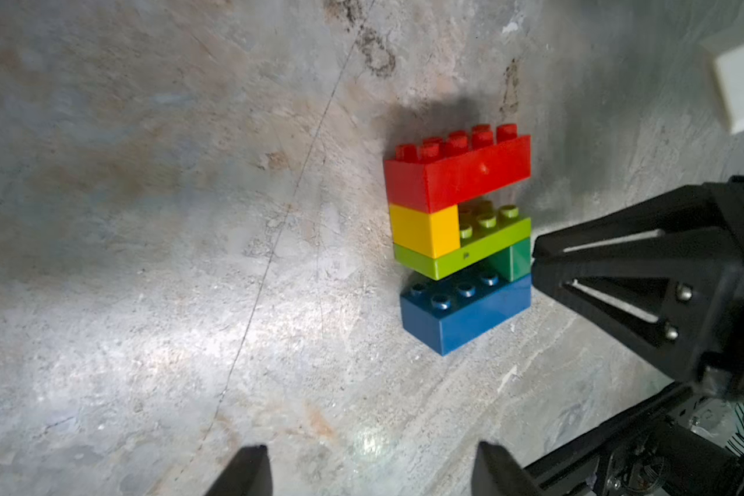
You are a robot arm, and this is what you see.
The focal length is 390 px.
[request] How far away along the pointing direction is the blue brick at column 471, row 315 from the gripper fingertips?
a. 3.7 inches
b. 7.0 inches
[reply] a. 3.7 inches
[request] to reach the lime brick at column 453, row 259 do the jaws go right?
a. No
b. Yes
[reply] b. Yes
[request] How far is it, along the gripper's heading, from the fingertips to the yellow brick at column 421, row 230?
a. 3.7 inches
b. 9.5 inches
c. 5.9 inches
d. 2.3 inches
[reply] a. 3.7 inches
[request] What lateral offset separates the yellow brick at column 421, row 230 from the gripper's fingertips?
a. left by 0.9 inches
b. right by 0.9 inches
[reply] b. right by 0.9 inches
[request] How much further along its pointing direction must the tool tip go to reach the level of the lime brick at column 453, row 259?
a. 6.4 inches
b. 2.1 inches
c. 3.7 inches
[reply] c. 3.7 inches
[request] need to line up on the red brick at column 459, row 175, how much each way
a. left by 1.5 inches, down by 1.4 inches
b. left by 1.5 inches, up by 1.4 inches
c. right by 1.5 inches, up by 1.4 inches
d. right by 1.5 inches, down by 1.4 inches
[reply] c. right by 1.5 inches, up by 1.4 inches
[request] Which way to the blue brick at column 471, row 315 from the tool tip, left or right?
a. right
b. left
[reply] a. right
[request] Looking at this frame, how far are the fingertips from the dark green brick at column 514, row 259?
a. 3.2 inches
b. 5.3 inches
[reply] b. 5.3 inches
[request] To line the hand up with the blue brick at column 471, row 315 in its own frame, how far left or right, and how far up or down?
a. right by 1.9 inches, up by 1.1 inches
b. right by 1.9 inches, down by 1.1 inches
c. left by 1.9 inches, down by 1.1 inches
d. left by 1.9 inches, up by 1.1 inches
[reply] b. right by 1.9 inches, down by 1.1 inches
